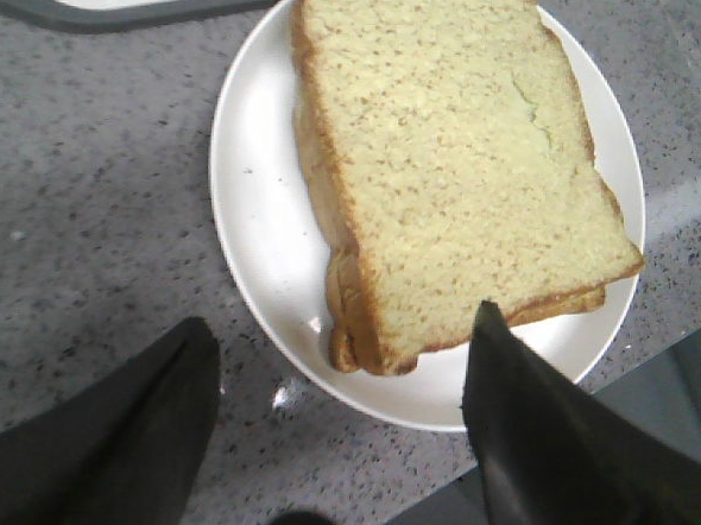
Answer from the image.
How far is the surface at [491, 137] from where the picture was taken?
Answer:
about 20.3 centimeters
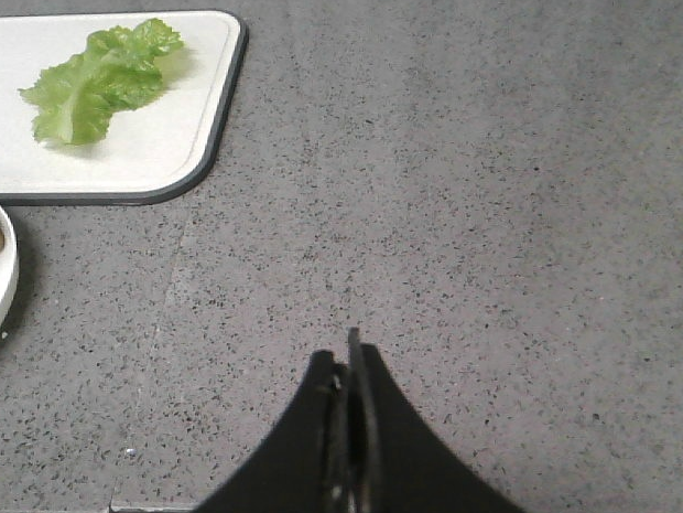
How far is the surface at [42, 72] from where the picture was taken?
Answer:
about 45.8 centimeters
